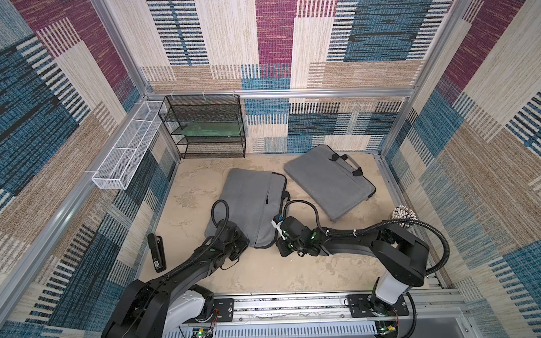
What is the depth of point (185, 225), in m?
0.964
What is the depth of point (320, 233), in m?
0.655
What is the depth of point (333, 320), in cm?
73.5
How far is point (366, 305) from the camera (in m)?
0.753
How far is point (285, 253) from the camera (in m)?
0.782
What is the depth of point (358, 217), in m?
0.985
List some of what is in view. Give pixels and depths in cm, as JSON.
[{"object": "grey laptop bag with handles", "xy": [337, 188], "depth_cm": 103.6}]
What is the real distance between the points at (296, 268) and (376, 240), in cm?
43.4
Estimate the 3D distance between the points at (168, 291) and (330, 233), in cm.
43.1
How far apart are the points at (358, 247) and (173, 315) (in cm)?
47.7
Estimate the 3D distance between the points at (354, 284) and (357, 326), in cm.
13.5
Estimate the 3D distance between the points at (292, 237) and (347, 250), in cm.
19.0
